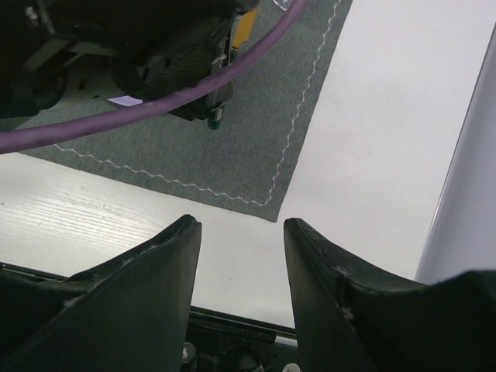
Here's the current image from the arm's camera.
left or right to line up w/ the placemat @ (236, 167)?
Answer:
Left
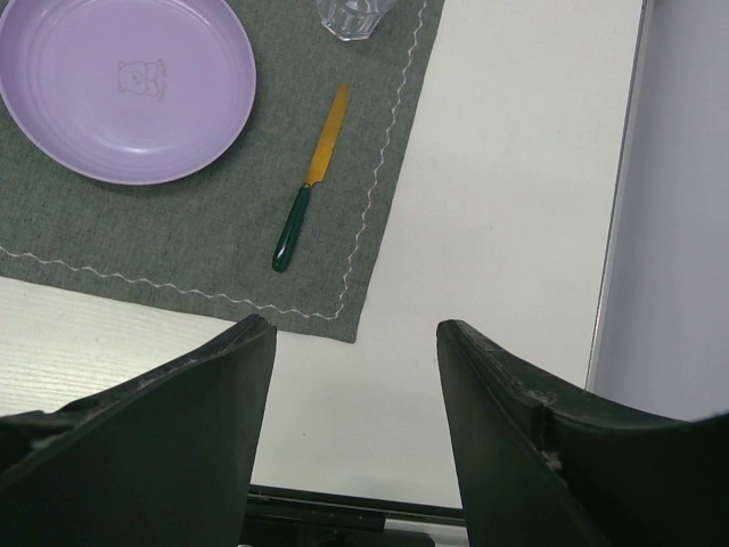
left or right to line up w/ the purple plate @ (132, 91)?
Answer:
Left
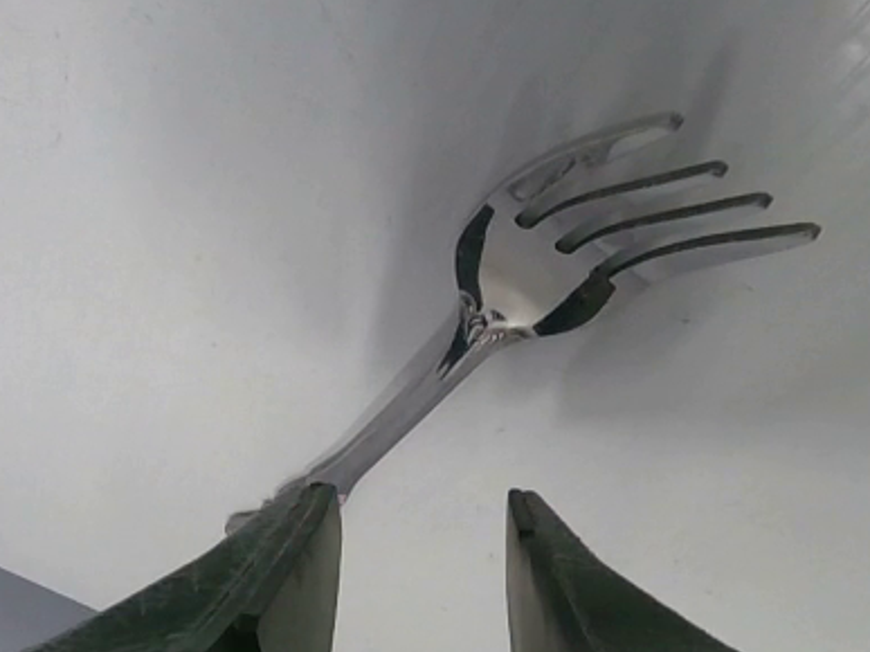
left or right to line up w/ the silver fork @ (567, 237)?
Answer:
Right
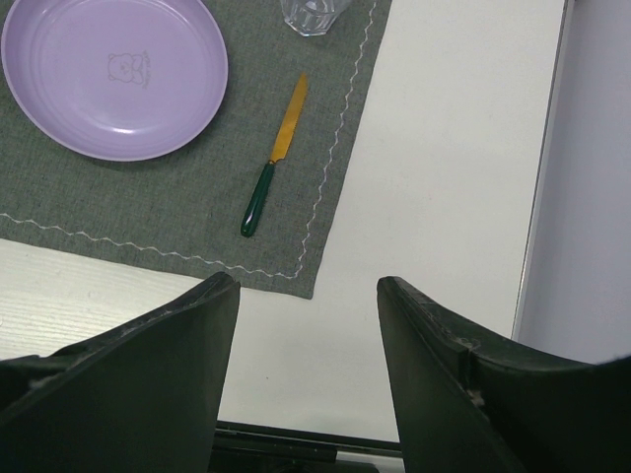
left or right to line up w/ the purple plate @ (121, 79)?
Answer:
Left
